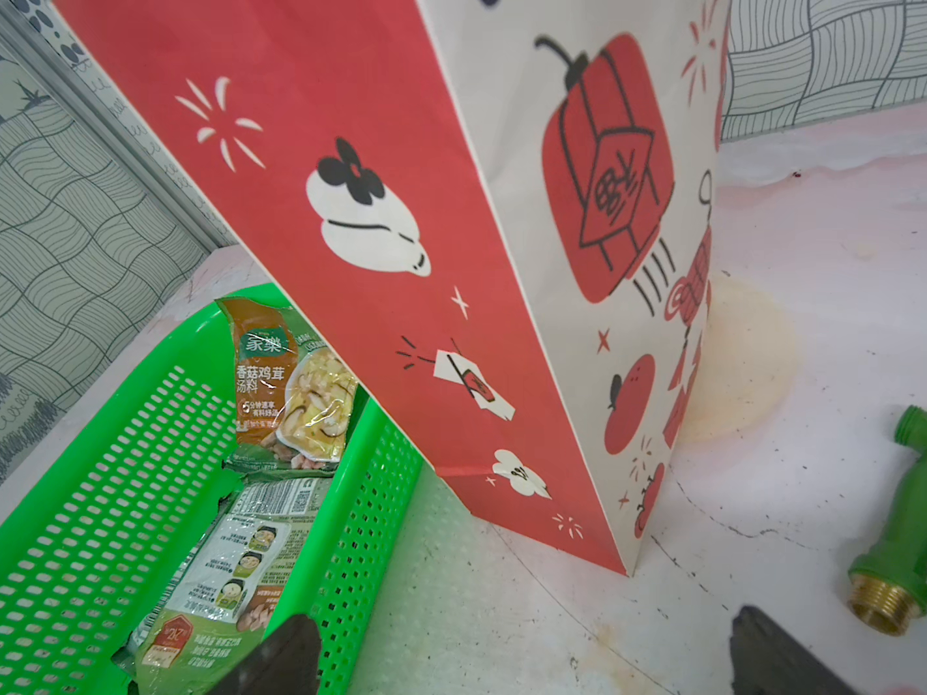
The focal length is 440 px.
fingertips to the basket seen at (13,682) along approach axis (m) = 0.096
the basket seen at (13,682) L/R = left
depth of the packet seen at (213,617) (m) = 0.275
